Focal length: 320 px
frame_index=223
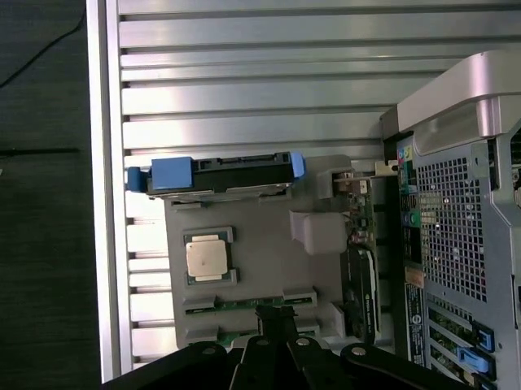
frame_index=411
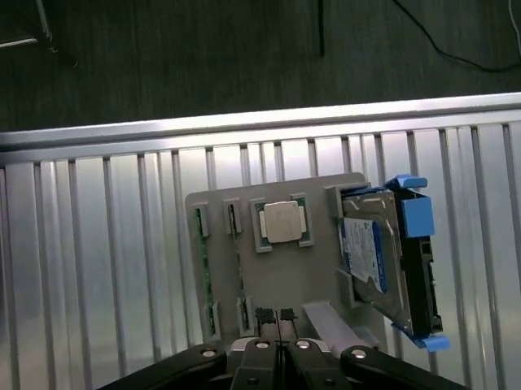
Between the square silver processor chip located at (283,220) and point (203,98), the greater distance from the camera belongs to point (203,98).
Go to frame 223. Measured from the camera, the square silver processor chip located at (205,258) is 0.348 m away.
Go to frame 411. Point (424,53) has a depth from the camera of 1.287 m.
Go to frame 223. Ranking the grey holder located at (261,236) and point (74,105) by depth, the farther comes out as point (74,105).
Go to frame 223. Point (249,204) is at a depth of 0.365 m.
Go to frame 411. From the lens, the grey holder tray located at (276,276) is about 0.361 m away.
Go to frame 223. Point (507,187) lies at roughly 0.225 m from the camera.
